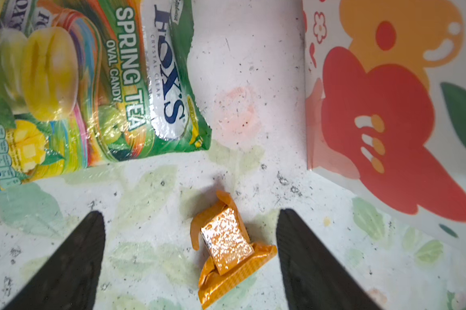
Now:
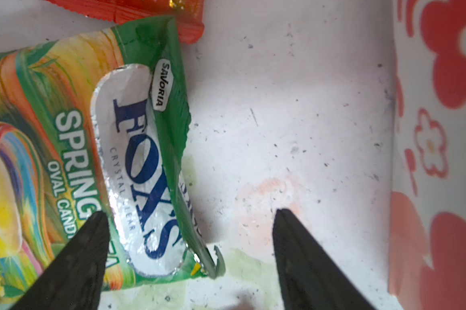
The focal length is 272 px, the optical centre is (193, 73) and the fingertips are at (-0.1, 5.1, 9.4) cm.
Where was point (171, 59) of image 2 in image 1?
out of view
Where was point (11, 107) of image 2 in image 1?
[83, 0]
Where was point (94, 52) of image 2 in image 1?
out of view
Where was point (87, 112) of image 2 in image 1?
[137, 9]
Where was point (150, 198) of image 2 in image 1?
[169, 79]
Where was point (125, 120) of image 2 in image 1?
[158, 21]
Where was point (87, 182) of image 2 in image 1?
[133, 57]
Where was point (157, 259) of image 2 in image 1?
[170, 124]
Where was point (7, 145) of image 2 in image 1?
[76, 27]
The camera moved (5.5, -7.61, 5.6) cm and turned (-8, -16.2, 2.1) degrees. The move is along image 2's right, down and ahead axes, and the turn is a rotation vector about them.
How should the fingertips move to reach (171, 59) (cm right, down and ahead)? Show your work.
Same point in image 1: out of view, so can't triangulate
Depth by eye ≈ 12.3 cm
Right of the camera = (x - centre x) · depth / focal length = (171 - 193) · 12.3 / 272 = -1.0 cm
Down from the camera = (y - centre y) · depth / focal length = (59 - 73) · 12.3 / 272 = -0.6 cm
From the fingertips = (right, down, depth) - fingertips = (-1.0, -0.6, 12.3) - (-0.1, 5.1, 9.4) = (-0.9, -5.7, 2.9) cm
Between the fingers? no
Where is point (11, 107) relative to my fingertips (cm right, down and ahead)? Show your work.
Same point in image 1: (83, 0)
Lens distortion: small
With the camera's turn undone = (83, 0) rotated by (8, 16.2, -2.1) degrees = (159, -33)
Shift in x = 159 - 11 = 148 px
Pixels from centre = 159 - 193 = -34 px
Depth = (focal length · move right - pixels from centre · move ahead) / shift = (272 · 5.5 - (-34) · 5.6) / 148 = (1496 - (-190.4)) / 148 = 1686.4 / 148 = 11.4 cm
Right of the camera = (x - centre x) · depth / focal length = (11 - 193) · 11.4 / 272 = -7.6 cm
Down from the camera = (y - centre y) · depth / focal length = (107 - 73) · 11.4 / 272 = 1.4 cm
From the fingertips = (right, down, depth) - fingertips = (-7.6, 1.4, 11.4) - (-0.1, 5.1, 9.4) = (-7.5, -3.7, 2.0) cm
Between the fingers? no
